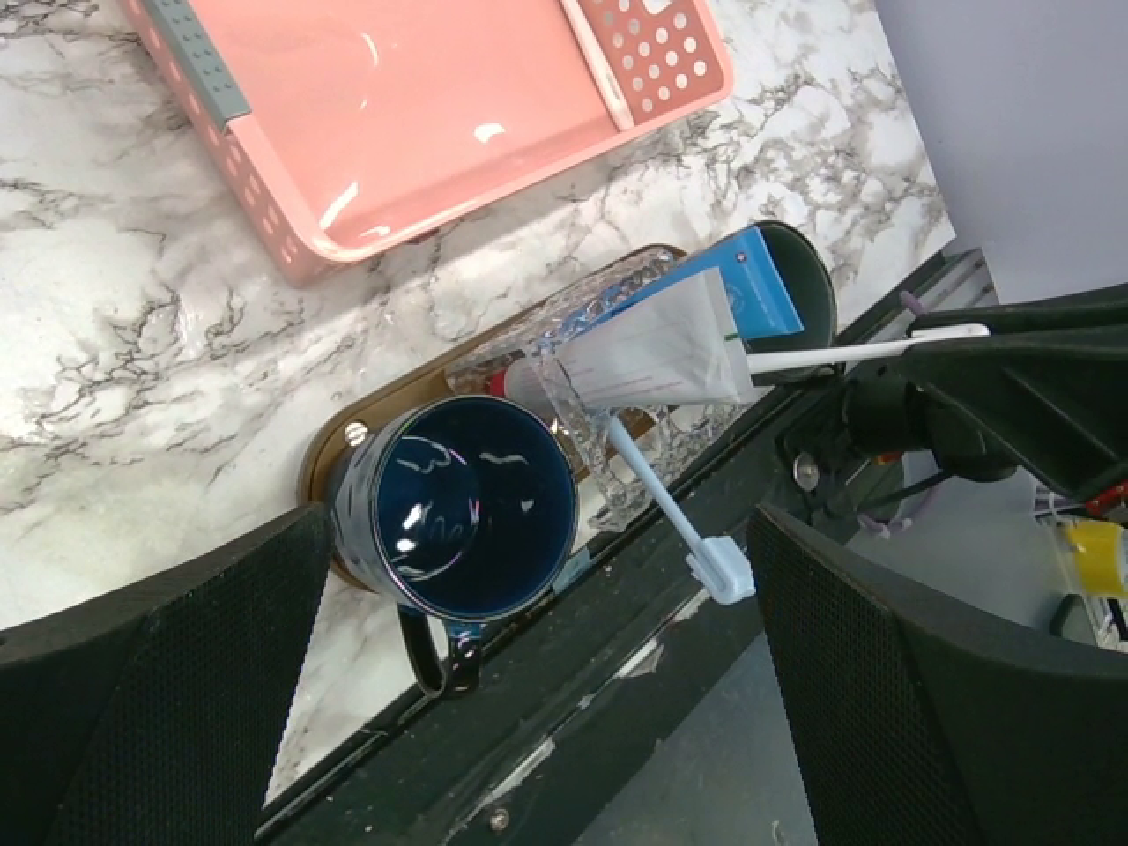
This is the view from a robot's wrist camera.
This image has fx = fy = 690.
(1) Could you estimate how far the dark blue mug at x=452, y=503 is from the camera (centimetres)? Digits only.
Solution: 34.1
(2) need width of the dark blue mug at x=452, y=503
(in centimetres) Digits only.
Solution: 9.0
